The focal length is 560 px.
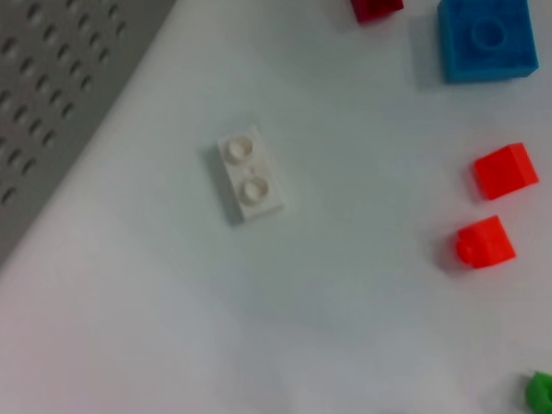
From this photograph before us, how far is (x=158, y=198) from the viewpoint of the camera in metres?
0.210

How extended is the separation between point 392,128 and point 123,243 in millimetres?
110

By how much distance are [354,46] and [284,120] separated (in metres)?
0.041

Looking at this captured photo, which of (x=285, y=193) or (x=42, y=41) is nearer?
(x=42, y=41)

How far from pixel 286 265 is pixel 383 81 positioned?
0.268ft

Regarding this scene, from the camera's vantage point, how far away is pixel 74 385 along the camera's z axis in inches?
7.72

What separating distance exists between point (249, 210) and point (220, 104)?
4.6cm

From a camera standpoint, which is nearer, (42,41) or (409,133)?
(42,41)

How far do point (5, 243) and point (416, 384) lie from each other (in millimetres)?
147

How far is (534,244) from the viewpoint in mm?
211

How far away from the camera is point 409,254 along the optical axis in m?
0.208

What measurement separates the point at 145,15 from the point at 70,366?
0.124m

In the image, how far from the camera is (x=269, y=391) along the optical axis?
0.198 metres

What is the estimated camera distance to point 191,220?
208mm

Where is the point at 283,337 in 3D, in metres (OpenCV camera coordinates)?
(0.003, 0.047, 0.202)

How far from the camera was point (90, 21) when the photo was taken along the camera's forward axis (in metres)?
0.160

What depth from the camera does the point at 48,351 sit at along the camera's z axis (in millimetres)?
198

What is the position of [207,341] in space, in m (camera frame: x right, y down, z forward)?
(-0.024, 0.048, 0.200)

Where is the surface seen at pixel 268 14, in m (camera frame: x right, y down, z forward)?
(-0.003, -0.077, 0.225)

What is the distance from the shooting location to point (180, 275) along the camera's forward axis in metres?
0.204
